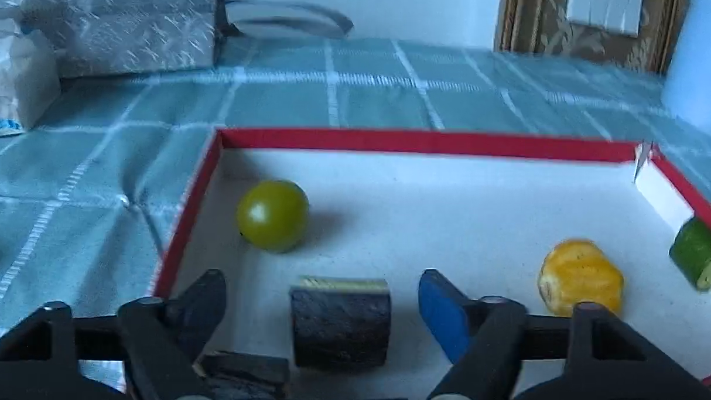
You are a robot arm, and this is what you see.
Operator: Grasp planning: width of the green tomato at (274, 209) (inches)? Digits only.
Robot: 1.3
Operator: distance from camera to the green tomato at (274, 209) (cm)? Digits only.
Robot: 20.2
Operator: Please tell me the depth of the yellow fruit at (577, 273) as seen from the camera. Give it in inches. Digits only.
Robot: 7.0
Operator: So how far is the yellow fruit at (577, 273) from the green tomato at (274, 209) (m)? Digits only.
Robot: 0.147
